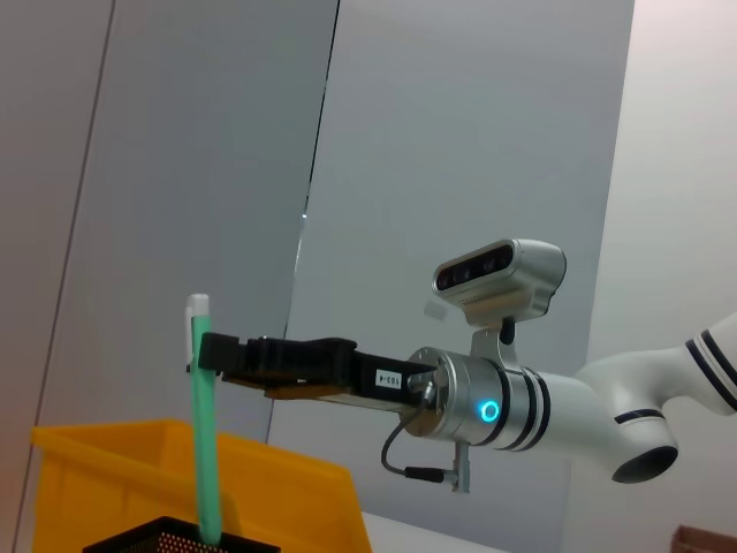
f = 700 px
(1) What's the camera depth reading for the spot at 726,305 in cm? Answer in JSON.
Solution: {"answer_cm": 252.8}
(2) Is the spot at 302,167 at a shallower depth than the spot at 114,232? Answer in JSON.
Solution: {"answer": false}
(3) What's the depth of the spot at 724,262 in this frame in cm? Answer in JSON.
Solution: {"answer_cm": 253.6}
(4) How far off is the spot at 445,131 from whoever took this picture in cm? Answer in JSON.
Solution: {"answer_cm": 96.0}
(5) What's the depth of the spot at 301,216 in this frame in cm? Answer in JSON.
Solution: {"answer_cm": 96.4}
